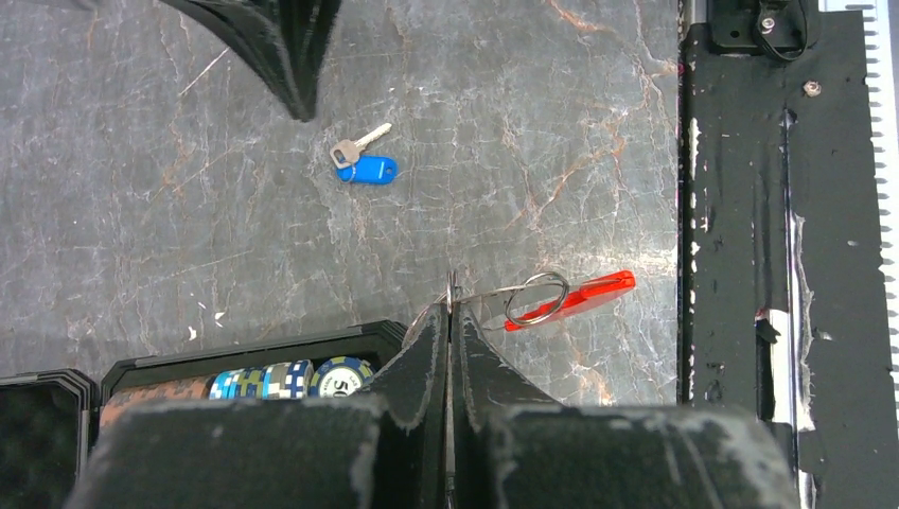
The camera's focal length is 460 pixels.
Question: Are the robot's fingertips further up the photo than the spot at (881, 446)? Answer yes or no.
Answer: Yes.

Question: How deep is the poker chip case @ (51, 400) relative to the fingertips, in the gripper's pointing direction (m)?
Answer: 0.035 m.

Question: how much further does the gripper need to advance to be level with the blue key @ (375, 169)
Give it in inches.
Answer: 7.6 in.

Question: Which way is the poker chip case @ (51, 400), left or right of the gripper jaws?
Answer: Left.

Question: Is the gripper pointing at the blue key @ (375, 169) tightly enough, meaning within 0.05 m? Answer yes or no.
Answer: No.

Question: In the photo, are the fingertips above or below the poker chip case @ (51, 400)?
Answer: Above.

